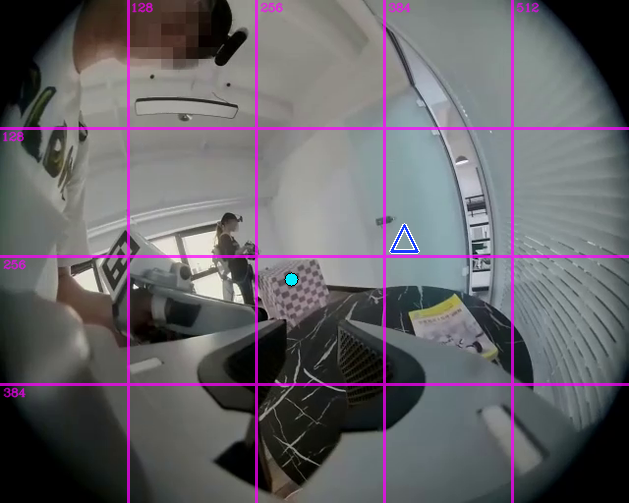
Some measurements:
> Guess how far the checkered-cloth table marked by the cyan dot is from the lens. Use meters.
roughly 1.57 m
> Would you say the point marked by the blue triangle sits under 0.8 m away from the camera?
no
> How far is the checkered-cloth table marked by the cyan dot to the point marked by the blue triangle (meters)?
roughly 1.32 m
